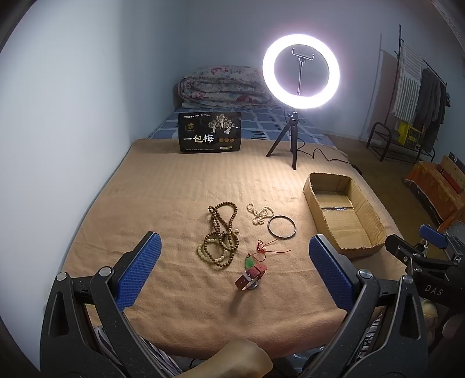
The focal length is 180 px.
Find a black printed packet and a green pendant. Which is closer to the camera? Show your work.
Black printed packet: pixel (210, 132), depth ≈ 63.8 cm
Green pendant: pixel (261, 253), depth ≈ 35.2 cm
Compare the depths: 35.2 < 63.8
Closer: green pendant
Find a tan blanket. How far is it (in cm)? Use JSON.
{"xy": [174, 189], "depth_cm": 49.6}
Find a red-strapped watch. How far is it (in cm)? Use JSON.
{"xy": [251, 276], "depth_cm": 26.5}
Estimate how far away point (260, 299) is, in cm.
27.2
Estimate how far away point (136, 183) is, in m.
0.503
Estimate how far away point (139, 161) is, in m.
0.597
